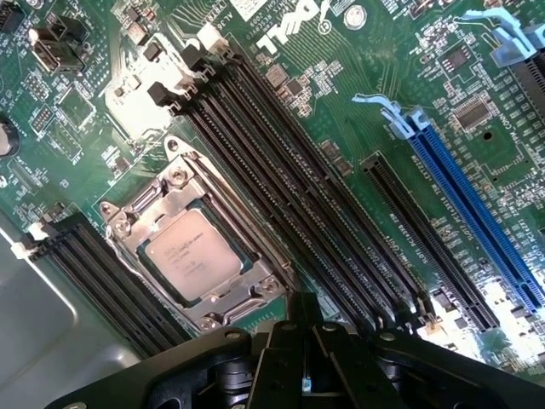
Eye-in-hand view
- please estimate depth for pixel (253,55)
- 13.5 centimeters.
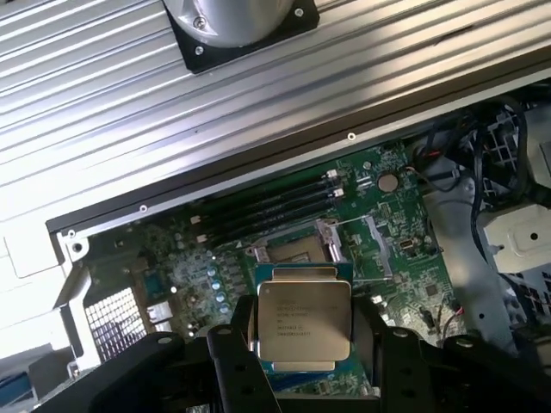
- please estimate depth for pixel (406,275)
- 35.3 centimeters.
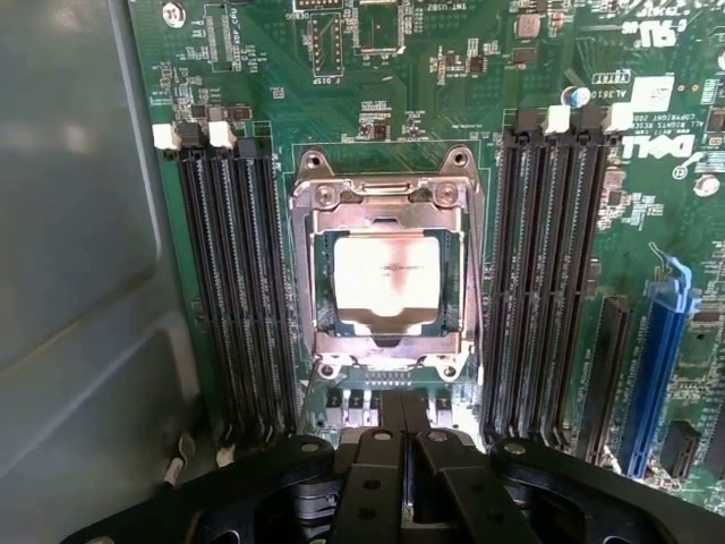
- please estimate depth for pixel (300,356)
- 20.5 centimeters.
